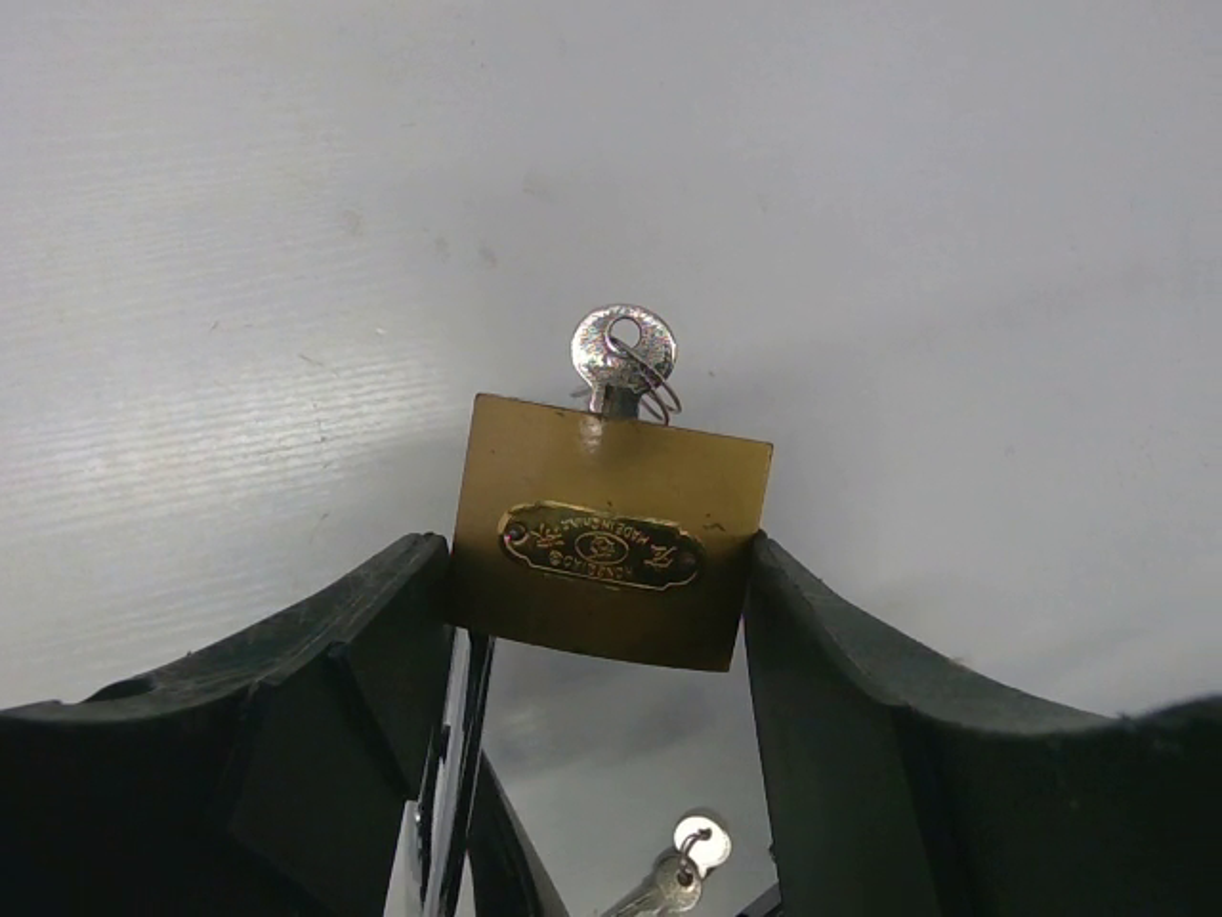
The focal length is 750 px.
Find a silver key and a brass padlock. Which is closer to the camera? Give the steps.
Silver key: pixel (673, 889), depth ≈ 28.7 cm
Brass padlock: pixel (604, 530), depth ≈ 13.5 cm
Comparison: 13.5 < 28.7
Closer: brass padlock
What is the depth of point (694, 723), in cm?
29.0
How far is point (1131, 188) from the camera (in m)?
0.346
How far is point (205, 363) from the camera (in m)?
0.242
